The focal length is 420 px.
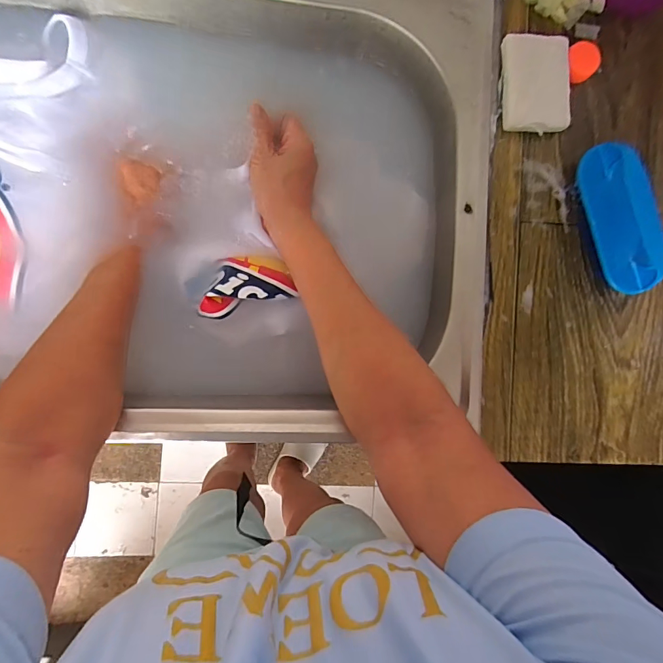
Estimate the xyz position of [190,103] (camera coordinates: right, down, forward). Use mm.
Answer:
(-133, -215, 392)

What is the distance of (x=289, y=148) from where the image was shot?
1.267 feet

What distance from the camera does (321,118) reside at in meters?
0.402

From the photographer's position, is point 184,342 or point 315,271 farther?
point 184,342

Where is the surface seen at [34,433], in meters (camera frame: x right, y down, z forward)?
(-0.184, 0.063, 0.258)

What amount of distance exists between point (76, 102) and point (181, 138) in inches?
3.70

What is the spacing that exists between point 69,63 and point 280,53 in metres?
0.189

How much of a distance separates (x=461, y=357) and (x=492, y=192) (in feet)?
0.493

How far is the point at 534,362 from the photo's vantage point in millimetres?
381

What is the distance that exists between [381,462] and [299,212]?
0.220 meters

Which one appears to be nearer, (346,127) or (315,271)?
(315,271)

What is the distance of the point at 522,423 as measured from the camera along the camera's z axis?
38.0 centimetres

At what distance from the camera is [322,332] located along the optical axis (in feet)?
1.149

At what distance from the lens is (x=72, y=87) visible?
37.5 centimetres

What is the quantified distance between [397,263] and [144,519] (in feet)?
3.537

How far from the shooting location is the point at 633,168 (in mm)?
336

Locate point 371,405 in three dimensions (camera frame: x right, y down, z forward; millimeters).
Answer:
(30, 55, 310)

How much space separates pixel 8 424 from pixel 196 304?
0.178 metres

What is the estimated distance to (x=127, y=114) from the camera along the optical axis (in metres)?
0.386

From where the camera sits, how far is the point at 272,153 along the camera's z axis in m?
0.386
